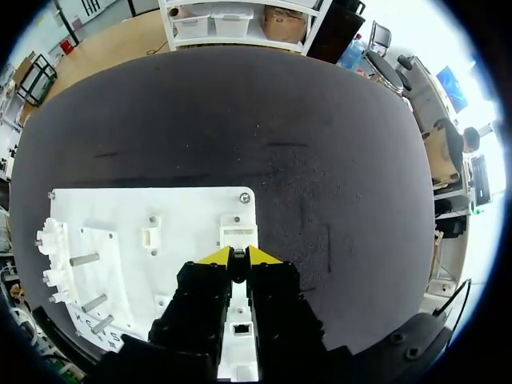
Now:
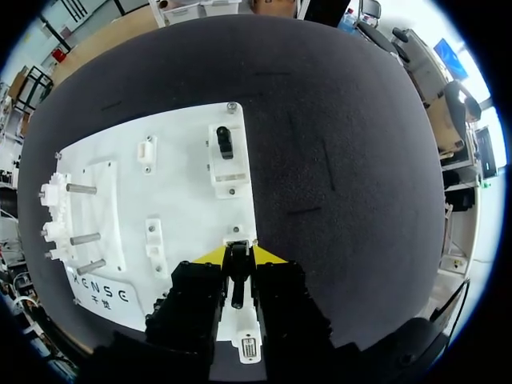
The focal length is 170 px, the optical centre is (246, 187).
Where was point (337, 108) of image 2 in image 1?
[347, 187]
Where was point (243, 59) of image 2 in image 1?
[258, 121]
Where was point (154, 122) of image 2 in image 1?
[157, 197]
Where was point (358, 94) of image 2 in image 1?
[370, 164]
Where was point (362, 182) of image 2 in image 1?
[356, 259]
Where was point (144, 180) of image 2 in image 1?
[150, 260]
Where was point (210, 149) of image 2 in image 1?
hidden
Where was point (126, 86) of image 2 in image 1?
[123, 131]
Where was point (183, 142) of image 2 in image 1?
[191, 229]
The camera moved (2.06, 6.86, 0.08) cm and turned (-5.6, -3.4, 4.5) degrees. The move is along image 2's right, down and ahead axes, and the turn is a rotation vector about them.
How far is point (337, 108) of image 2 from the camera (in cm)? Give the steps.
Match in image 1: (347, 187)
Lens distortion: too large to triangulate
Estimated depth ≈ 16.8 cm
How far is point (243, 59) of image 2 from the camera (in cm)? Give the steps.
Match in image 1: (258, 121)
Lens distortion: too large to triangulate
Estimated depth ≈ 16.8 cm
